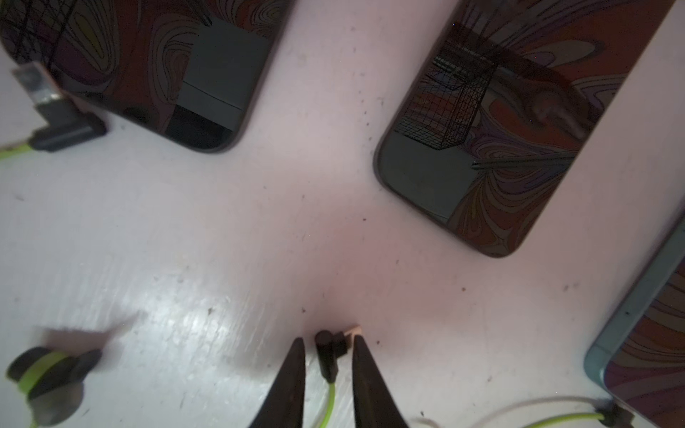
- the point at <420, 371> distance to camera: 4.3 in
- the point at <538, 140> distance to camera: 3.8 in
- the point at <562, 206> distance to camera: 4.3 in
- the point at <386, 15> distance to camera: 3.5 in
